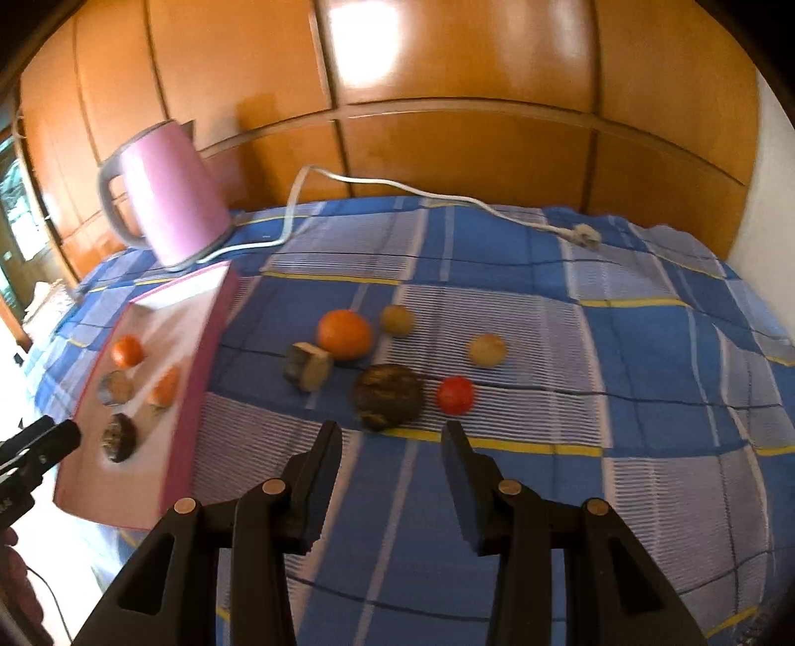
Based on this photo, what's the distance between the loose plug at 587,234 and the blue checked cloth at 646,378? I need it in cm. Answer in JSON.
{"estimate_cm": 19.8}
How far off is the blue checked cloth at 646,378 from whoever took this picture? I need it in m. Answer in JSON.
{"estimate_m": 0.190}
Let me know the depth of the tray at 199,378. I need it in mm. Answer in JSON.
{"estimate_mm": 217}
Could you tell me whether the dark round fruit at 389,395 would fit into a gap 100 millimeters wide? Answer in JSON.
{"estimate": true}
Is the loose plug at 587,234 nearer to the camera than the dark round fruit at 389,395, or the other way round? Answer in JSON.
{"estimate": "dark round fruit"}
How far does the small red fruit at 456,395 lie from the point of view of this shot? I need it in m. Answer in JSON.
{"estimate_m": 0.186}
